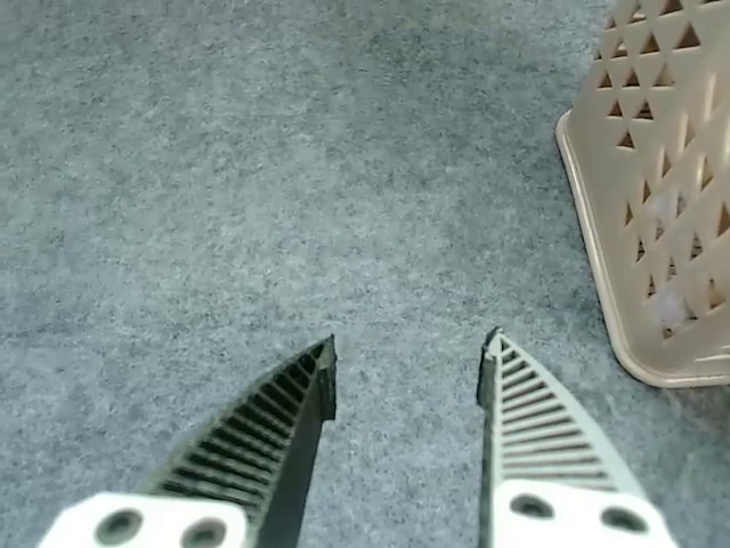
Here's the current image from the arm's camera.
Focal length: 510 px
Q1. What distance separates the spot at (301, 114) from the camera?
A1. About 27.7 cm.

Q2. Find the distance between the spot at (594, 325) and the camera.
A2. It's roughly 21.7 cm from the lens.

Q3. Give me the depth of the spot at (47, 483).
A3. 20.0 cm from the camera.

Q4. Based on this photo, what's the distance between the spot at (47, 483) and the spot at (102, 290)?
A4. Just about 8.2 cm.

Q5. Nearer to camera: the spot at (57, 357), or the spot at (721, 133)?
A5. The spot at (721, 133) is closer.

